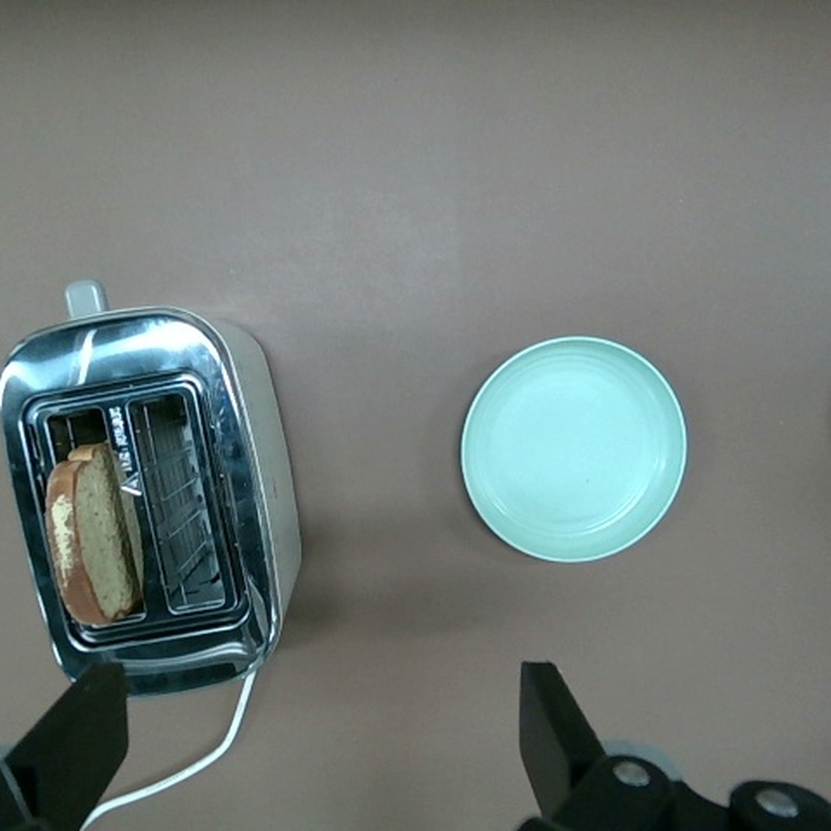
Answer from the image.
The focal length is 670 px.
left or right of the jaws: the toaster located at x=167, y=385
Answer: left
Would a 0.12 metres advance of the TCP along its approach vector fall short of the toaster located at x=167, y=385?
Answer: Yes.
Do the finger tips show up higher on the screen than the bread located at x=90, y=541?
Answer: No.
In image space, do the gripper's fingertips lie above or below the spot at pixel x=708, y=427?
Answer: Below.
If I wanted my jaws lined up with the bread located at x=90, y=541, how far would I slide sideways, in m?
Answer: left: 0.151
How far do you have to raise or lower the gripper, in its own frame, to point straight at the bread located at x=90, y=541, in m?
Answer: down: 0.026
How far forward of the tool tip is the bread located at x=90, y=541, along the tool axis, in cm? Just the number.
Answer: 22.4
